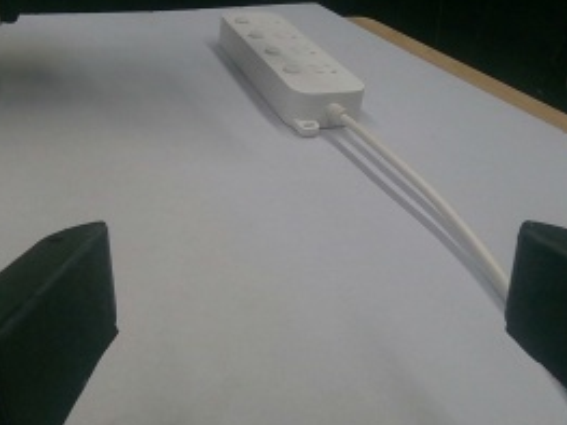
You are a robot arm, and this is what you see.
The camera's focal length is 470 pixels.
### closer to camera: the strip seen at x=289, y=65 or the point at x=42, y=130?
The point at x=42, y=130.

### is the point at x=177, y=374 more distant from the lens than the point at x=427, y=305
No.

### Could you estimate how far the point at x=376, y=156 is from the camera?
351 mm.

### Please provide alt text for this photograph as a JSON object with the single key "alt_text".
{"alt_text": "A white power strip with a white cord lies on a pale tabletop, with two dark gripper fingers visible at the left and right edges."}

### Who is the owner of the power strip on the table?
The photograph does not show who owns the power strip, so this cannot be determined.

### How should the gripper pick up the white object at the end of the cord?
It should grasp the object firmly across the narrow sides of its body rather than pulling it by the cord.

